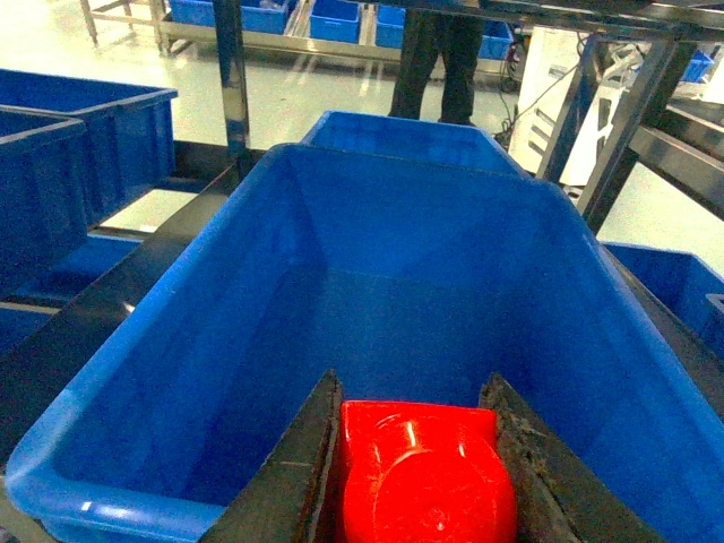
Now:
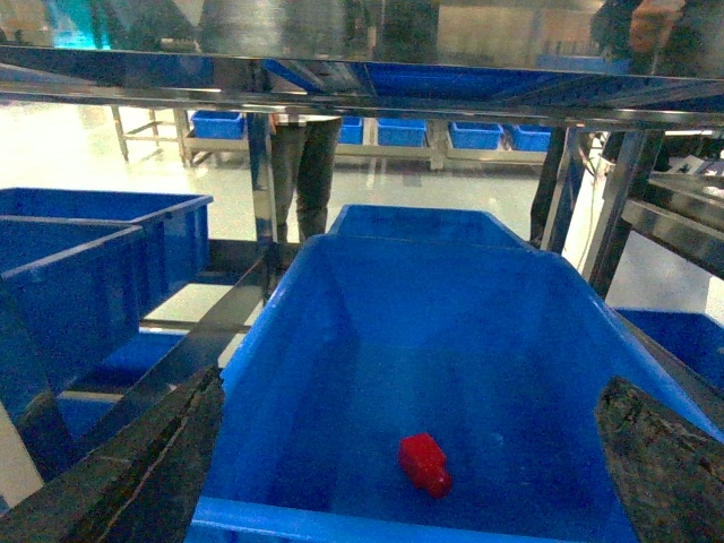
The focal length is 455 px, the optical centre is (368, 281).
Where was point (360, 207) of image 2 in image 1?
[343, 115]
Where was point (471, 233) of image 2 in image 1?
[463, 153]
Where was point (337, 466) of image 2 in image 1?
[289, 404]
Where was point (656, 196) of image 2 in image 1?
[671, 124]
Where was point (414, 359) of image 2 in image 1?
[386, 289]
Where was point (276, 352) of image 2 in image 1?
[217, 282]
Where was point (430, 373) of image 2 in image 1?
[401, 307]
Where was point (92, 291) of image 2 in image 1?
[19, 193]
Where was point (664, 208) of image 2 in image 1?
[677, 138]
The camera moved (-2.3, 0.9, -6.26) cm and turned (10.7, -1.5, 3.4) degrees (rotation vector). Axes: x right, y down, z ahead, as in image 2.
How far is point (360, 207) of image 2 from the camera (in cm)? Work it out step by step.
Same point in image 1: (343, 115)
Lens distortion: small
Without the rotation = (343, 115) rotated by (-10.7, 1.5, -3.4) degrees = (349, 208)
Disparity in x = 349 - 360 = -11 px
Pixels from centre = 349 - 368 = -19 px
Depth = (focal length × move right - pixels from centre × move ahead) / disparity = (455 × (-2.3) - (-19) × (-6.26)) / (-11) = (-1046.5 - 118.94) / (-11) = -1165.44 / (-11) = 105.9 cm
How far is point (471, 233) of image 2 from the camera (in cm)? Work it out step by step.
Same point in image 1: (463, 153)
Lens distortion: small
Without the rotation = (463, 153) rotated by (-10.7, 1.5, -3.4) degrees = (467, 235)
Disparity in x = 467 - 471 = -4 px, too small to triangulate
Depth by eye ≈ 107.8 cm
